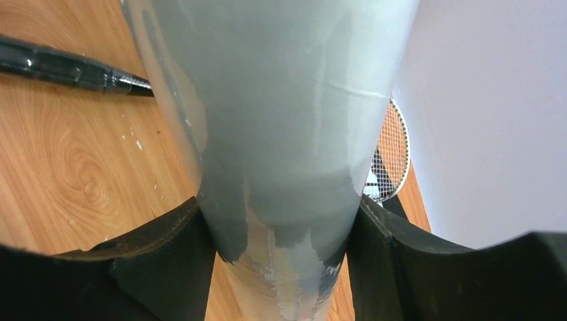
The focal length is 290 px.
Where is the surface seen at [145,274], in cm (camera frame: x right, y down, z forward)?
(-3.2, 2.8, 6.8)

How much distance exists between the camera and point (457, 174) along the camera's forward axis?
1.862 feet

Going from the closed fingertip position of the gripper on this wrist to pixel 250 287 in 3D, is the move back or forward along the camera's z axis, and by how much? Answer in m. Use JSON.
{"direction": "back", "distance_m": 0.031}

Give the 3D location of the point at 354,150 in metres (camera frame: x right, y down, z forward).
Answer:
(0.019, -0.002, 0.073)

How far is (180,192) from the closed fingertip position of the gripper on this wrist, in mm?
143

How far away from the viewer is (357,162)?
7.7 cm

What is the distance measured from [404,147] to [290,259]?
1.675 ft

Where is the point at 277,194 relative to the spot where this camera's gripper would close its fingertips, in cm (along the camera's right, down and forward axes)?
(0.5, -0.9, -7.5)

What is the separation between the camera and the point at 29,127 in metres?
0.20

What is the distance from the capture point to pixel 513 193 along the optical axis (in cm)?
51.7

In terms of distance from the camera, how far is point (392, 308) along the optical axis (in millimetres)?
77

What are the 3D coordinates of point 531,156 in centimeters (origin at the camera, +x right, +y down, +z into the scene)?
(42.5, -0.4, 48.1)

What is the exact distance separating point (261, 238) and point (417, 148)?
593 millimetres

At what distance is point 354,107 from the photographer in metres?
0.06

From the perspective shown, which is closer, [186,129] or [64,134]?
[186,129]

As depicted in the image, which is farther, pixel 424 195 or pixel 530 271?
pixel 424 195

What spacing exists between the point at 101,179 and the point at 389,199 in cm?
43.6

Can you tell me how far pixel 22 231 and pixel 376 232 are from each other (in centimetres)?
22.5

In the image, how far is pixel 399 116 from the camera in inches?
21.54

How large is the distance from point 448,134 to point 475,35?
177 millimetres

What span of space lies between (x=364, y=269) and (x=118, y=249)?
79 millimetres

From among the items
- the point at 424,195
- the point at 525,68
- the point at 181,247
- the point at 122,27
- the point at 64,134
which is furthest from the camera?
the point at 424,195

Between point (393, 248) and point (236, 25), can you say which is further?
point (393, 248)

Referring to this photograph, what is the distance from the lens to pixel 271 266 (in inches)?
3.96

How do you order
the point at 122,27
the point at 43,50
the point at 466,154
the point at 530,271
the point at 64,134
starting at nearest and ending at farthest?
the point at 530,271 → the point at 43,50 → the point at 64,134 → the point at 122,27 → the point at 466,154

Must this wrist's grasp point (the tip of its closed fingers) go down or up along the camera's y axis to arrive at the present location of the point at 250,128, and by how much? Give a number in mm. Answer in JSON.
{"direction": "up", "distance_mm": 25}

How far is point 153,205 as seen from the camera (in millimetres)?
245
